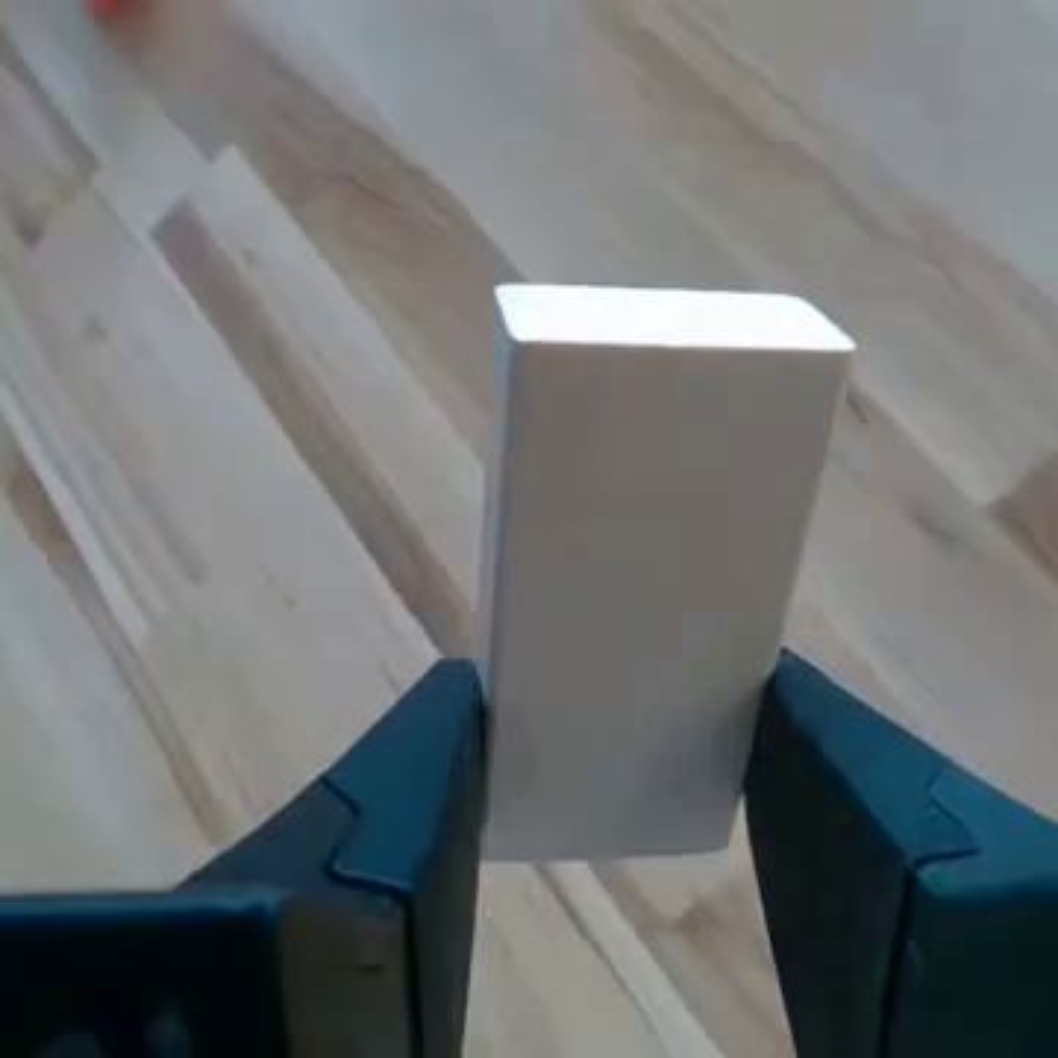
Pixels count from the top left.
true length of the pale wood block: 0.065 m
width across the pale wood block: 0.032 m
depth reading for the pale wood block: 0.096 m
